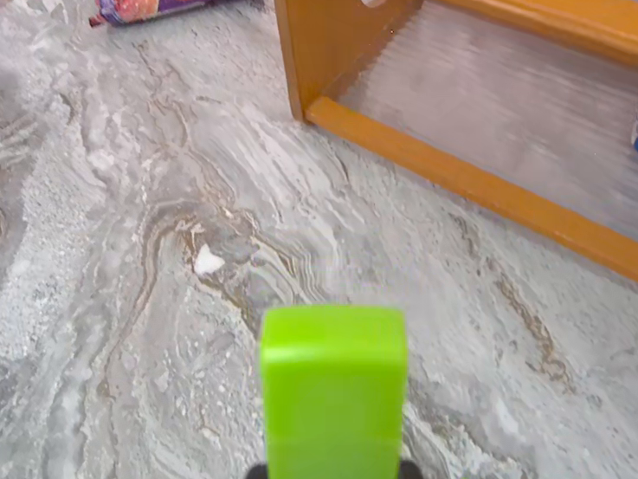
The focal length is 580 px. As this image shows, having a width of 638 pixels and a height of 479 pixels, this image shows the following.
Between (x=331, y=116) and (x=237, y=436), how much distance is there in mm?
207

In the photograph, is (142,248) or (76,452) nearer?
(76,452)

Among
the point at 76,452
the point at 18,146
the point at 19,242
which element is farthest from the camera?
the point at 18,146

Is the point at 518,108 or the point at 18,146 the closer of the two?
the point at 518,108

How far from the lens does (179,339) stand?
0.356 metres

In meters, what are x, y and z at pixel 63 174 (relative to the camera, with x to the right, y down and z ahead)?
(-0.191, -0.048, 0.436)

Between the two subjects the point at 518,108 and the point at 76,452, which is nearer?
the point at 76,452

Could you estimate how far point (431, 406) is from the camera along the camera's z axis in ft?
1.061

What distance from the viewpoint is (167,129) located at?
452 millimetres

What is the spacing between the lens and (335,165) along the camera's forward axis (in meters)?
0.421

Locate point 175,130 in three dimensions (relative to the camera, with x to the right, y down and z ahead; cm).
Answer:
(-11.2, -8.2, 45.2)

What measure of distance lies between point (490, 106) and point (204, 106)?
22.4 cm

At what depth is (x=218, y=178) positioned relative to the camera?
1.383 feet

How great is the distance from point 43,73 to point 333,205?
296 mm

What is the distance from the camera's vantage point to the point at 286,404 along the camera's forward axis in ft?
0.262

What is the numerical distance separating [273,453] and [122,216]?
35.3cm

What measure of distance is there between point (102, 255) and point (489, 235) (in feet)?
0.838

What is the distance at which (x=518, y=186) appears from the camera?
38.0 cm

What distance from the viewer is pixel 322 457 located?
0.085m

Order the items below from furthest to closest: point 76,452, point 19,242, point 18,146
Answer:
point 18,146 > point 19,242 > point 76,452

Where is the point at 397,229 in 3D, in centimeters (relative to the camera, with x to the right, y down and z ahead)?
(5.3, -0.8, 38.7)

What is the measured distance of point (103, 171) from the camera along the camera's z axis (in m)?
0.435

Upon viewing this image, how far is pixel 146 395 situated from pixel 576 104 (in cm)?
34.0
